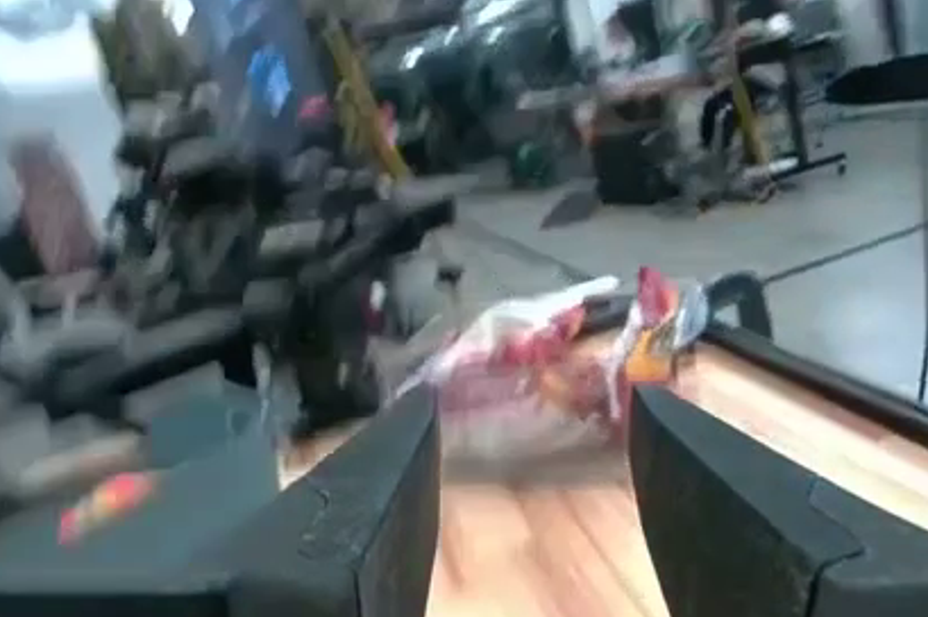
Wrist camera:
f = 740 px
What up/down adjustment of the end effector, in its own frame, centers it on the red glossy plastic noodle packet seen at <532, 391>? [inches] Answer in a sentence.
The gripper's vertical error to the red glossy plastic noodle packet seen at <532, 391>, expressed in its own frame, is 7.8 inches down.
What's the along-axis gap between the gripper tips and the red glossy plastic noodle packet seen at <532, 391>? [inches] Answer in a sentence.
The forward distance from the fingertips along the gripper's pointing direction to the red glossy plastic noodle packet seen at <532, 391> is 14.5 inches.
